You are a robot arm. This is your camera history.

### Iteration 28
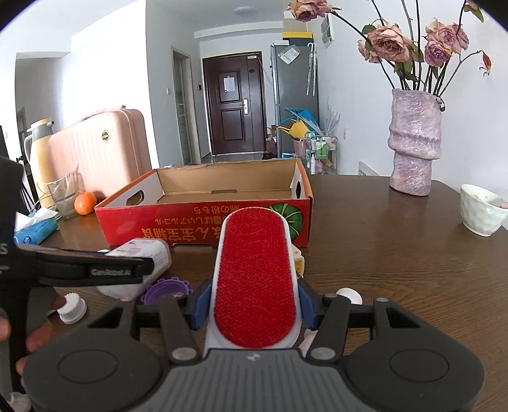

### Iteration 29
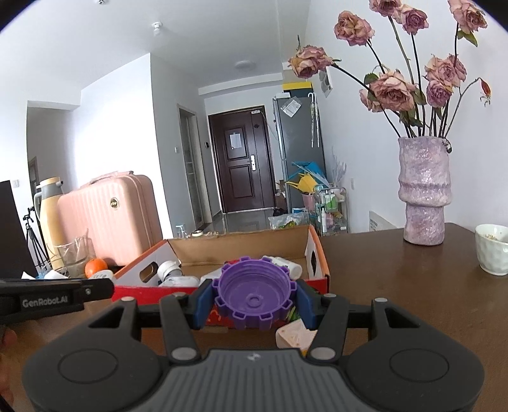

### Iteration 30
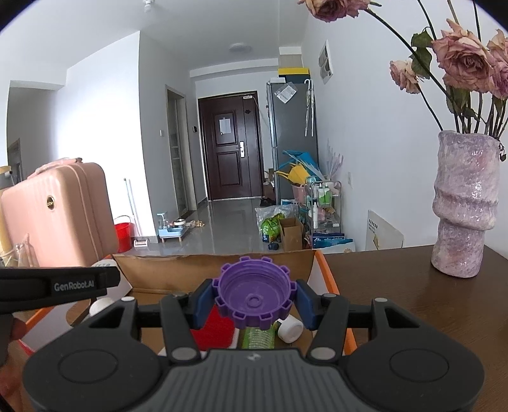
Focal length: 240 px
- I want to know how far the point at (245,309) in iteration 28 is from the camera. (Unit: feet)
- 0.4 feet
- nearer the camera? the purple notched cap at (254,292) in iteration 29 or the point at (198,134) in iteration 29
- The purple notched cap at (254,292) in iteration 29
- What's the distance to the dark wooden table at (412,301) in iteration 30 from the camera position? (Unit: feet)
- 0.9 feet
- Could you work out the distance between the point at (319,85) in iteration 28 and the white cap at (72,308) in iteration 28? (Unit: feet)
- 9.9 feet
